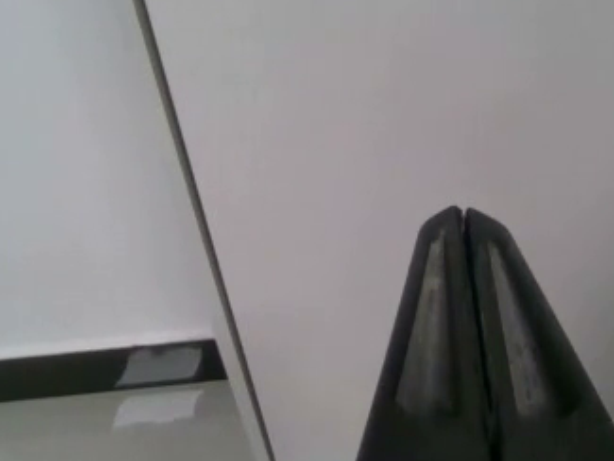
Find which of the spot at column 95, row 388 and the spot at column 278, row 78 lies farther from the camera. Looking at the spot at column 95, row 388 and the spot at column 278, row 78, the one further back is the spot at column 95, row 388.
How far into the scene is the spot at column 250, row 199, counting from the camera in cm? The camera sees the spot at column 250, row 199 at a depth of 27.2 centimeters.
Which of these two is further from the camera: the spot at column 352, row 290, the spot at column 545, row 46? In this photo, of the spot at column 352, row 290 and the spot at column 545, row 46, the more distant one is the spot at column 352, row 290.
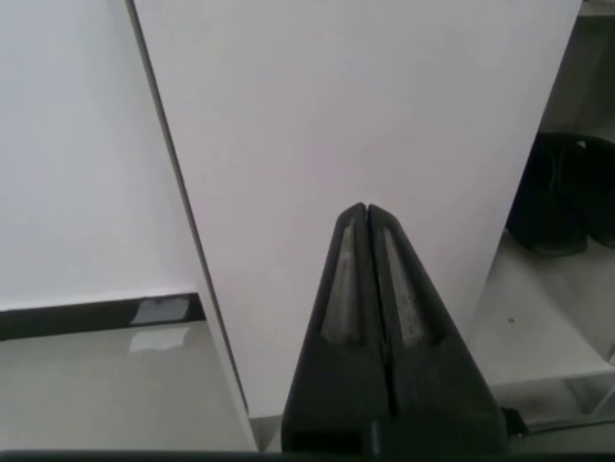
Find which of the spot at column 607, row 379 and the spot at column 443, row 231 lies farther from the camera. Looking at the spot at column 607, row 379 and the spot at column 443, row 231, the one further back is the spot at column 607, row 379.
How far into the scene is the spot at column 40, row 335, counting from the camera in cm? The camera sees the spot at column 40, row 335 at a depth of 68.0 centimeters.
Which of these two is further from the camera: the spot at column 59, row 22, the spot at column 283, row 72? In this photo, of the spot at column 59, row 22 and the spot at column 283, row 72, the more distant one is the spot at column 59, row 22.
